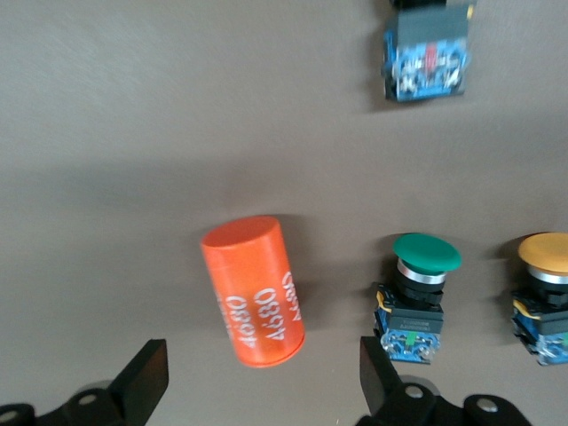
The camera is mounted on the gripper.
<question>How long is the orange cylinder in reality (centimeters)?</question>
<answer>I'd put the orange cylinder at 9.0 cm.</answer>
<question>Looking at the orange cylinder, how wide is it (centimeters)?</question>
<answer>4.5 cm, roughly.</answer>
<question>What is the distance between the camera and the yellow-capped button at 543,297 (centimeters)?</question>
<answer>The depth is 20.6 cm.</answer>
